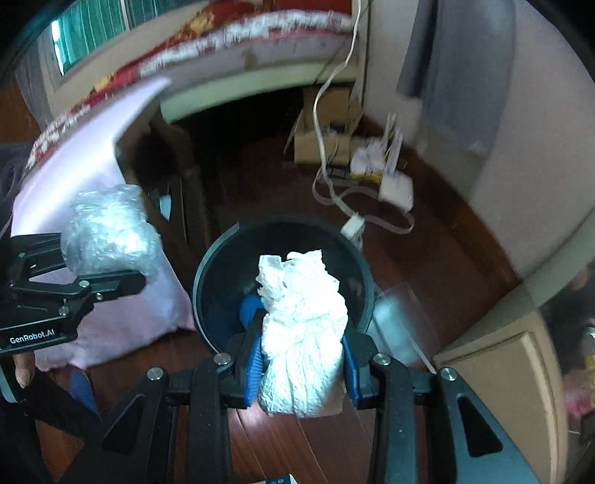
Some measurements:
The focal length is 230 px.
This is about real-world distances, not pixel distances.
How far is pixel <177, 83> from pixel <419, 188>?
~90.4 cm
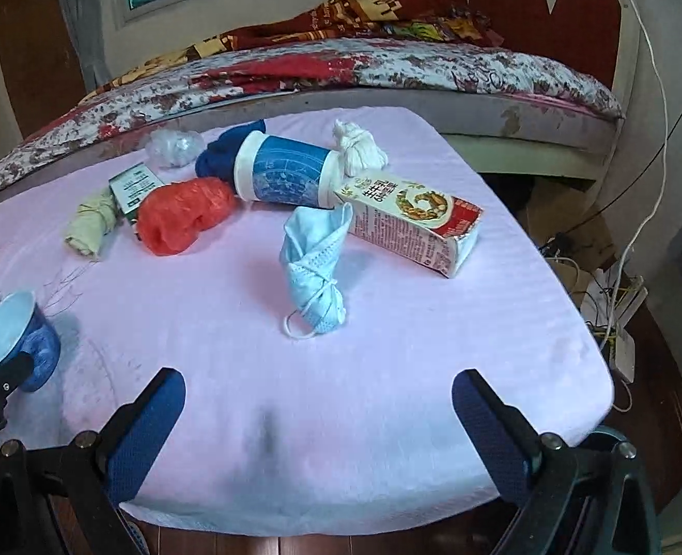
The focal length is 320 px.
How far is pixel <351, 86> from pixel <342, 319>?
~49.8 cm
